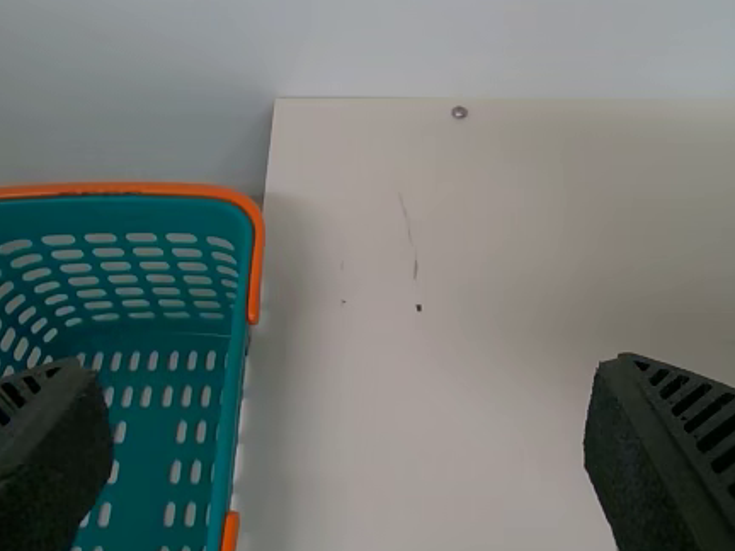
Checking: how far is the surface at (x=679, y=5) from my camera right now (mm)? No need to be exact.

539

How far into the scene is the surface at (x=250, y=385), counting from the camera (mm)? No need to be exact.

480

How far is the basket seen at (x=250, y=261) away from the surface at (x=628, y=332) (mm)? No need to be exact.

284

